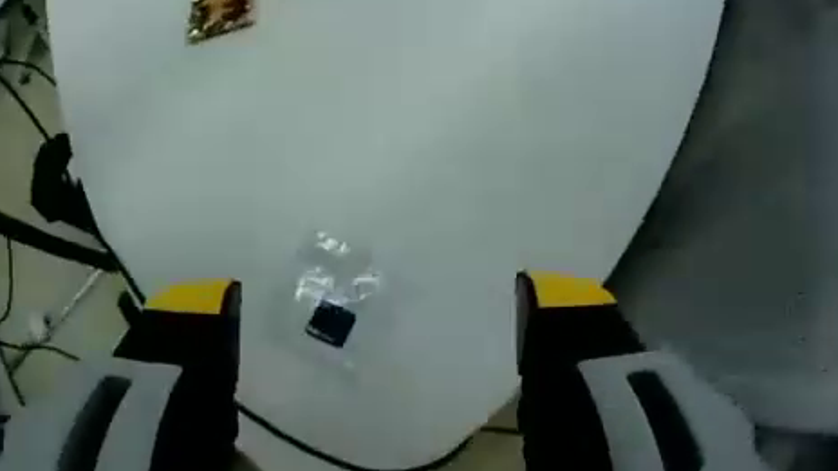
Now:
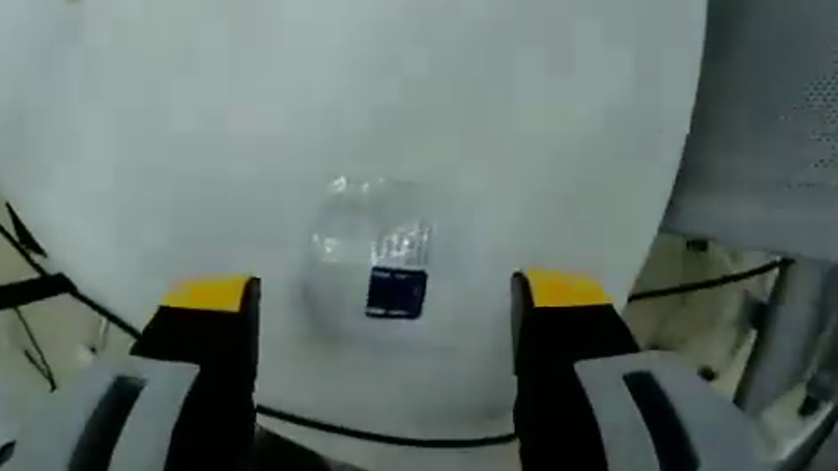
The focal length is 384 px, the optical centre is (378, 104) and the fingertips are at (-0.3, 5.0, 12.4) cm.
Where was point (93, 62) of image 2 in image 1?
[187, 99]
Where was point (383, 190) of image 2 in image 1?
[352, 252]
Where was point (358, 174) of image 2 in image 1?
[338, 237]
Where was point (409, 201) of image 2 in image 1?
[367, 263]
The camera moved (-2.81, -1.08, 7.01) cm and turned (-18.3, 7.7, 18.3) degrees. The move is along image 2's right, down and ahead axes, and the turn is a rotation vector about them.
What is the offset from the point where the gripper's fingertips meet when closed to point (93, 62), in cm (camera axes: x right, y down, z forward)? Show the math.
In image 1: (187, 99)
Lens distortion: too large to triangulate
Depth ≈ 16.4 cm
Right of the camera ≈ -15.4 cm
Down from the camera ≈ -2.3 cm
Offset = (right, down, depth) - fingertips = (-15.4, -2.3, 16.4) - (-0.3, 5.0, 12.4) = (-15.1, -7.3, 4.0) cm
Between the fingers? no
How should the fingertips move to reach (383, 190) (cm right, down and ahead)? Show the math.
In image 1: (352, 252)
Lens distortion: too large to triangulate
Depth ≈ 14.3 cm
Right of the camera = (x - centre x) × depth / focal length = (383 - 378) × 14.3 / 384 = 0.2 cm
Down from the camera = (y - centre y) × depth / focal length = (190 - 104) × 14.3 / 384 = 3.2 cm
Offset = (right, down, depth) - fingertips = (0.2, 3.2, 14.3) - (-0.3, 5.0, 12.4) = (0.5, -1.8, 1.9) cm
Between the fingers? no
